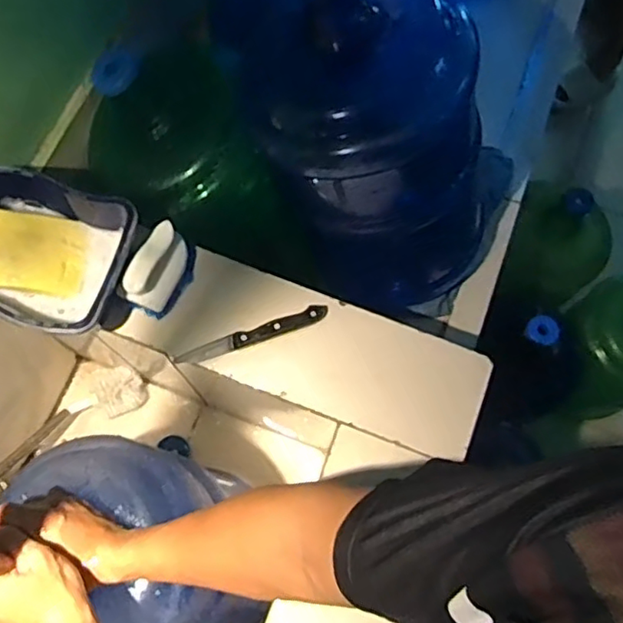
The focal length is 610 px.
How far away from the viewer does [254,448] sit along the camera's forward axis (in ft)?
3.436

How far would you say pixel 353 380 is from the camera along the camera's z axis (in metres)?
0.704

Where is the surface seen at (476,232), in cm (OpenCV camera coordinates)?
(23.2, -11.1, 85.7)

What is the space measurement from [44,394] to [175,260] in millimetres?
492

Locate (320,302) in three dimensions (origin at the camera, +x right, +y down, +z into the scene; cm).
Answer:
(1.0, -1.0, 72.4)

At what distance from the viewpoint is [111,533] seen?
1.853ft

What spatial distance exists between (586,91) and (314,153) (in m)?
1.565

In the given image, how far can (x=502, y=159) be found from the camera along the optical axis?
0.977 meters

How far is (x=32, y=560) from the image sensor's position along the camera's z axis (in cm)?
50.3

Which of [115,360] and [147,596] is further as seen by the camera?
[115,360]

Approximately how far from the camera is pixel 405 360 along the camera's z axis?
2.339ft

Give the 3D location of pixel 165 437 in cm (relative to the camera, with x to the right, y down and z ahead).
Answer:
(-24.3, 21.0, 101.7)

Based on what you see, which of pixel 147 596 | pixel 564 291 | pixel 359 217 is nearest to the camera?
pixel 147 596

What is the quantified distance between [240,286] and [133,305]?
127 mm

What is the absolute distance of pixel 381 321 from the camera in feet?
2.371

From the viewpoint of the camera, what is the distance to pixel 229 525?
45.9 centimetres

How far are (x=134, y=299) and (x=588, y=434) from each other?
136.2 cm

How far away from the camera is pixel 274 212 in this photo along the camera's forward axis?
3.011 feet

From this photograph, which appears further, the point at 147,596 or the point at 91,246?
the point at 91,246

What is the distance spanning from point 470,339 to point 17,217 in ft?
1.979

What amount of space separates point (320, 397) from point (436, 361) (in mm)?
142

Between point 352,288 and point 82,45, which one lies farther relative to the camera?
point 352,288

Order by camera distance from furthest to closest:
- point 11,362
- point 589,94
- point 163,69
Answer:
1. point 589,94
2. point 11,362
3. point 163,69
